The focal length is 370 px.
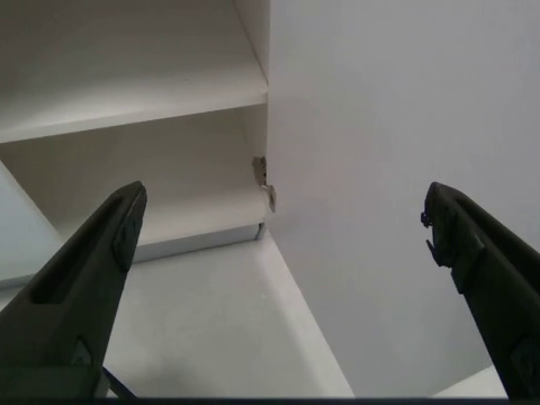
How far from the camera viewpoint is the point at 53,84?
1.603ft

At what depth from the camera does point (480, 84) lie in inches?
7.67

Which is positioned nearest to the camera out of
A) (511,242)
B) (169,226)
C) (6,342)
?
(6,342)

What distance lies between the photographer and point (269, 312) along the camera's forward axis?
708mm

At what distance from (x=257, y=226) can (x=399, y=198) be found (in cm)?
50.1

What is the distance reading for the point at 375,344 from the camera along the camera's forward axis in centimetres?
41.4

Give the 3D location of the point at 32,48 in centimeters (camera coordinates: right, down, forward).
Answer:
(-35.3, -22.8, 53.2)

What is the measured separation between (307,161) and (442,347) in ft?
0.775

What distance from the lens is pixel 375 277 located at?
1.204 feet

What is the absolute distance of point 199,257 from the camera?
76.9 cm

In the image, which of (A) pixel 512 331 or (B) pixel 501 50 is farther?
(B) pixel 501 50

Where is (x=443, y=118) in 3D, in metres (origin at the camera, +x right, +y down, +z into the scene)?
(0.105, -0.051, 0.224)

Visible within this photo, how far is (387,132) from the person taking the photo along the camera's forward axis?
0.278 metres

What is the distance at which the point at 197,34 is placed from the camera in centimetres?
55.9

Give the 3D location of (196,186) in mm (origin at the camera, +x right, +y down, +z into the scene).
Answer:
(-147, -32, 719)

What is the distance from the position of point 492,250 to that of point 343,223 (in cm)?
31.0

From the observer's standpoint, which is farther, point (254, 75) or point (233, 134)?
point (233, 134)

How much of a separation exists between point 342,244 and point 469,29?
26.5 centimetres

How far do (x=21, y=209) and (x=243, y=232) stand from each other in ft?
1.308

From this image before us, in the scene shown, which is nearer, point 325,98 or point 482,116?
point 482,116

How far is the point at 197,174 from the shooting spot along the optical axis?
73.4 cm

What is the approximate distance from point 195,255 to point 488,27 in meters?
0.677

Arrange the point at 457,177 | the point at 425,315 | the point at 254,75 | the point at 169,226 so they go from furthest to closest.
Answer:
1. the point at 169,226
2. the point at 254,75
3. the point at 425,315
4. the point at 457,177
